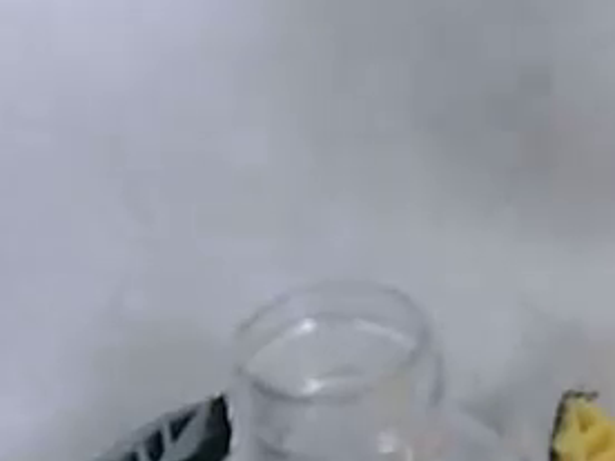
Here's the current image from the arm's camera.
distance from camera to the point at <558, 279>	5.4 inches
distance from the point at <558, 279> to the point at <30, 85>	2.9 inches
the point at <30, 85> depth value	5.2 inches
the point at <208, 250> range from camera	5.4 inches
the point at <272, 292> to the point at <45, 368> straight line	1.4 inches
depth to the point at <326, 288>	5.4 inches
